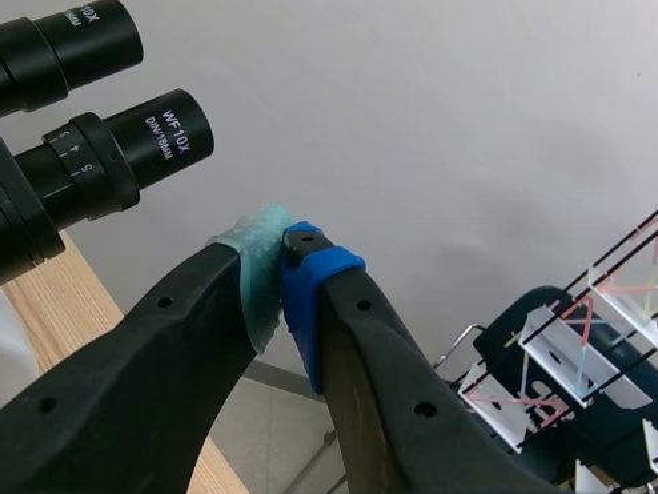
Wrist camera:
Give me the range from the camera to the spot at 656,35.
1. 93.5 centimeters
2. 145.5 centimeters
-> 1
does the spot at 522,449 exceed 200 centimeters in distance from the camera
1. Yes
2. No
-> 2
Say the depth of the spot at 594,200.
1. 115.6 centimeters
2. 187.4 centimeters
-> 1
